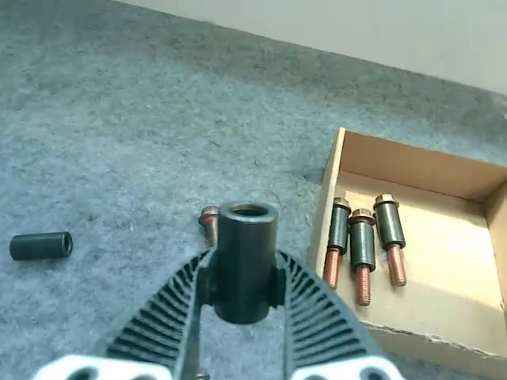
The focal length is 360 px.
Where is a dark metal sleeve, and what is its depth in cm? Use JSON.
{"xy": [53, 245], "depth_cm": 24.6}
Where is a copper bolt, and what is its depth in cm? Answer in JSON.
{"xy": [363, 290], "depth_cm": 24.9}
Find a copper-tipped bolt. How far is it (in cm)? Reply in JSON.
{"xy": [208, 219], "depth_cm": 27.2}
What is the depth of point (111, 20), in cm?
44.9
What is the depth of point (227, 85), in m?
0.39
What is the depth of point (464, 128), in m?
0.39
